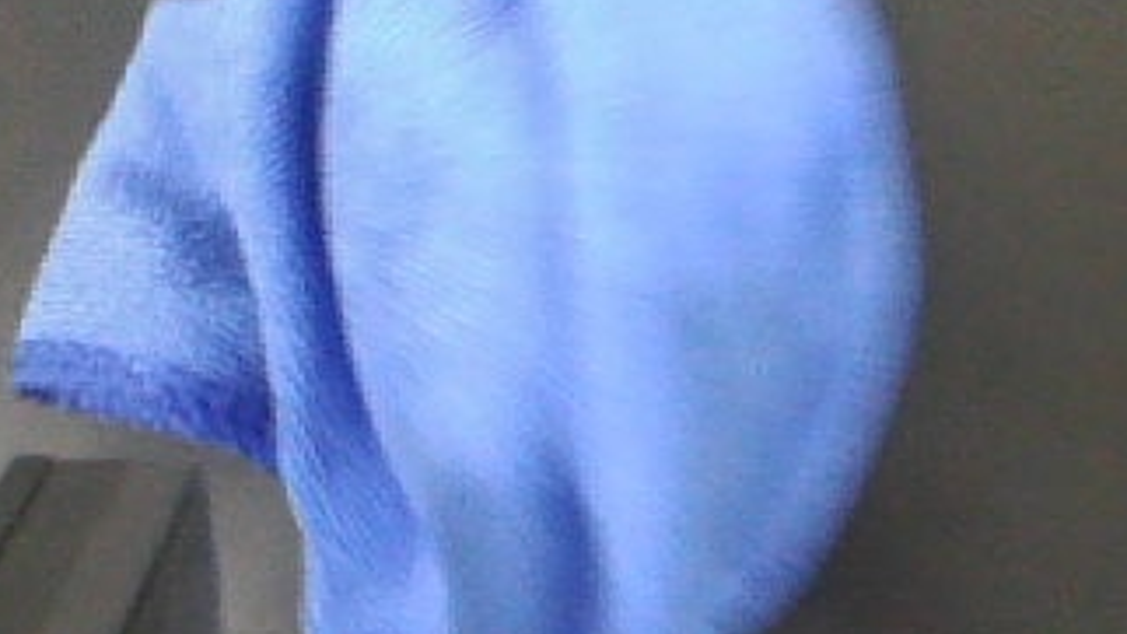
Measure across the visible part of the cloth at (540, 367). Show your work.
True span ~ 11.4 cm
Edge pixels: (15, 367), (904, 367)
Apparent span = 904 - 15 = 889 px
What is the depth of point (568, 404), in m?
0.194
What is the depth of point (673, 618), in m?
0.196
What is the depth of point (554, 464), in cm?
19.4
